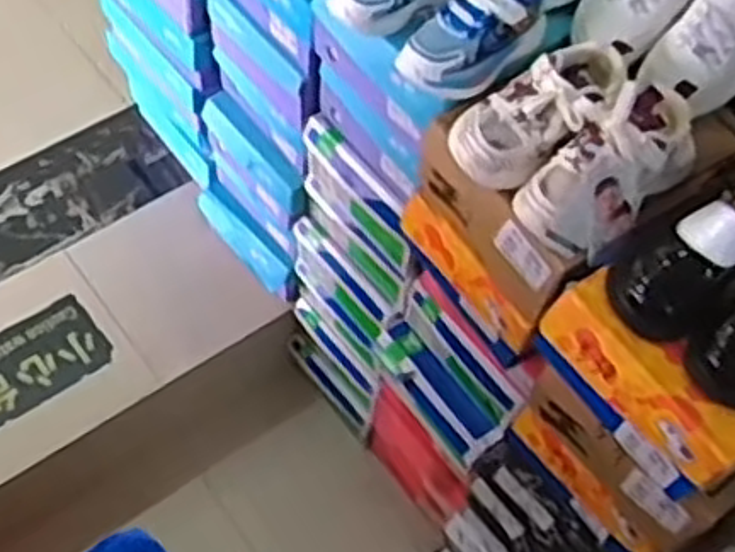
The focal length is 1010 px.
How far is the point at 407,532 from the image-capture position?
1551 mm

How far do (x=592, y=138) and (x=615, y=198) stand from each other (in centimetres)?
5.1

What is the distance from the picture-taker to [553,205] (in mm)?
843

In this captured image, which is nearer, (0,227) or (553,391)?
(553,391)

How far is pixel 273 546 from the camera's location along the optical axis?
1514 millimetres

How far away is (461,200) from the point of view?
0.940 meters

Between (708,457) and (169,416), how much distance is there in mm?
986

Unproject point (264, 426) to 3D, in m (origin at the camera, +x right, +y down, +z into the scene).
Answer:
(-0.167, 0.242, 1.606)

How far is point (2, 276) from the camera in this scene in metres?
1.551

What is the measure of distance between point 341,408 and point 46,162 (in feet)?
2.091

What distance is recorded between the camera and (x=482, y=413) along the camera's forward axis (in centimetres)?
120.0

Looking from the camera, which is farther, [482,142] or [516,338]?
[516,338]

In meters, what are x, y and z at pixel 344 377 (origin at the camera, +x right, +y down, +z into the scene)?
(-0.037, 0.156, 1.548)

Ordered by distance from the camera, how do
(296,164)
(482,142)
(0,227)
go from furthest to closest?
(0,227) → (296,164) → (482,142)

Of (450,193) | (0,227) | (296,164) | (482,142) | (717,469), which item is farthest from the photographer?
(0,227)

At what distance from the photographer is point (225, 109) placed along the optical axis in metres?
1.354

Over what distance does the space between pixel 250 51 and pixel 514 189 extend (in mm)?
459

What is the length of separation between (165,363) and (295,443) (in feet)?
0.811

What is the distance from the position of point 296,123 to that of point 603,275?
0.491 m

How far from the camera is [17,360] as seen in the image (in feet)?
4.786

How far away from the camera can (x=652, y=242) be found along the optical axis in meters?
0.846

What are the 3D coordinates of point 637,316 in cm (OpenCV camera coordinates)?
(21.0, 3.3, 82.1)

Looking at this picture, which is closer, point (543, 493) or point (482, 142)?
point (482, 142)
